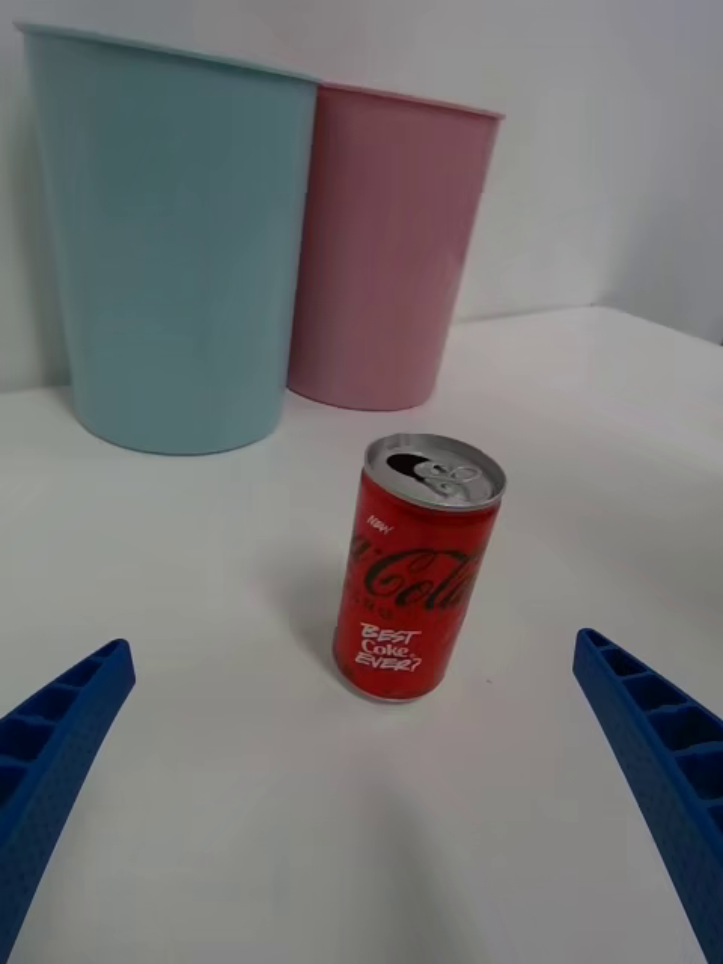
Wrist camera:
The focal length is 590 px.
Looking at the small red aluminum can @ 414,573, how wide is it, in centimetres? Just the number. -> 5
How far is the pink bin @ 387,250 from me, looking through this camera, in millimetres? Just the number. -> 416
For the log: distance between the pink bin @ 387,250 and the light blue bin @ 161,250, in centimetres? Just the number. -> 16
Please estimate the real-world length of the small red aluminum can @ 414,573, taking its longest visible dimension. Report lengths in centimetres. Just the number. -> 11
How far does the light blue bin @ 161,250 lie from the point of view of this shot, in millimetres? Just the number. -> 319
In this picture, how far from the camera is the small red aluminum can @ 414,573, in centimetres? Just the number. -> 21
